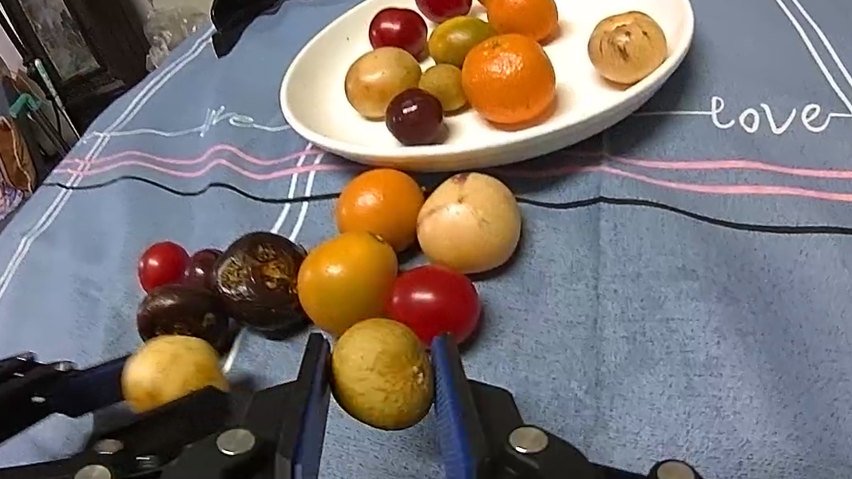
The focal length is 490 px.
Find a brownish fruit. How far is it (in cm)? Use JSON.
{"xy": [382, 373], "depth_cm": 10.8}
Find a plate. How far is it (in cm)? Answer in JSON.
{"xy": [645, 85], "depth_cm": 17.9}
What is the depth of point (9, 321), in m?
0.31
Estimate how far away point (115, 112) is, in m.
0.50
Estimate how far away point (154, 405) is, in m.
0.16
